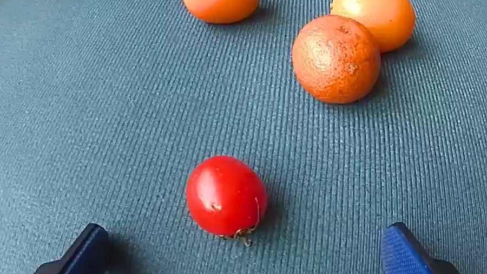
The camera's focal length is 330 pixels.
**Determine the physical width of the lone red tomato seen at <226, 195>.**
Approximately 2.8cm.

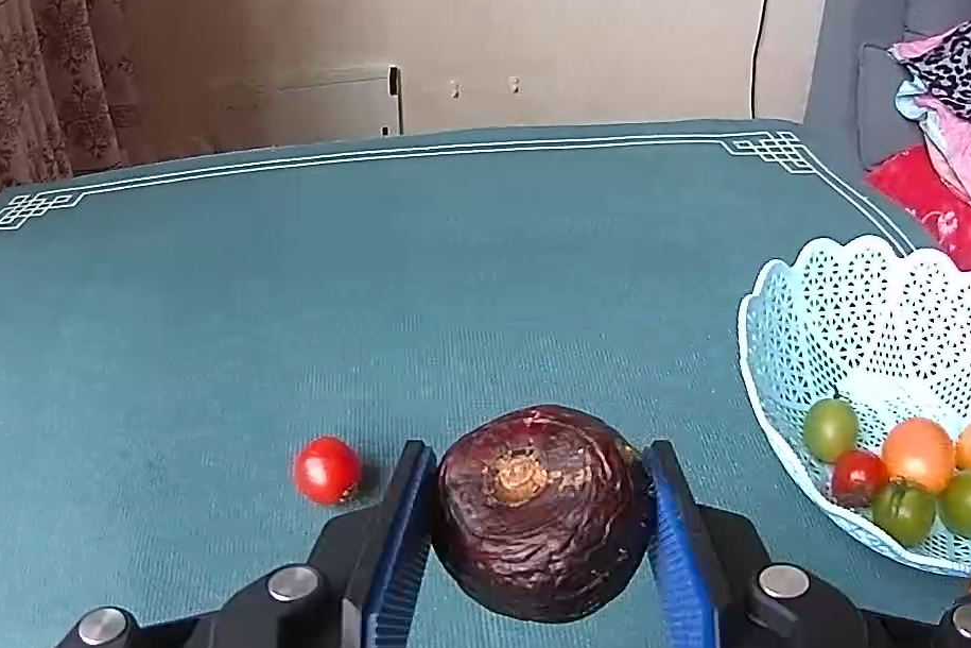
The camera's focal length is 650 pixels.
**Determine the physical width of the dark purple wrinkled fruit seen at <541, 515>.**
Approximately 3.7cm.

